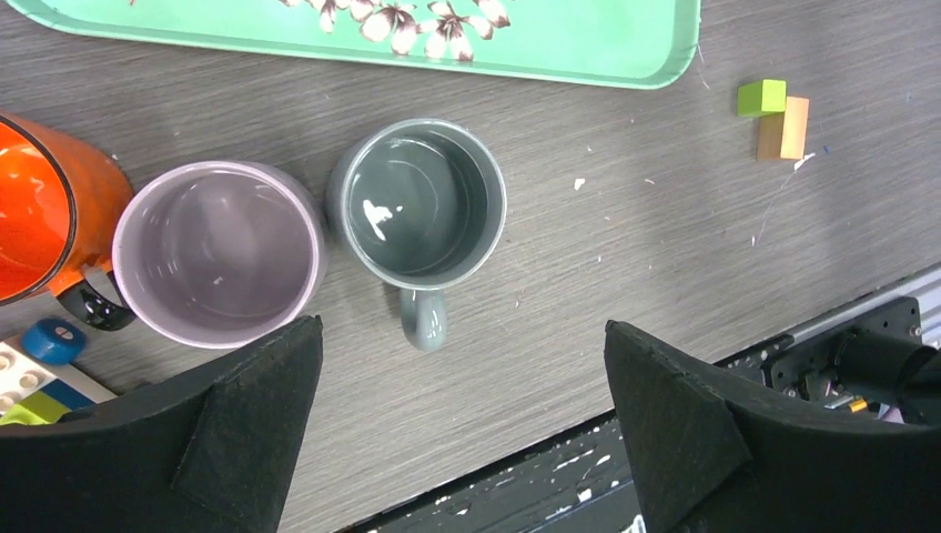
| left/right shift for the handle at (x=423, y=302) | Left 0.024 meters. |
| fingertip-to-orange mug at (x=47, y=213) lateral offset | Left 0.241 meters. |
| the orange mug at (x=47, y=213) offset from the fingertips along pointing direction | 0.118 meters. |
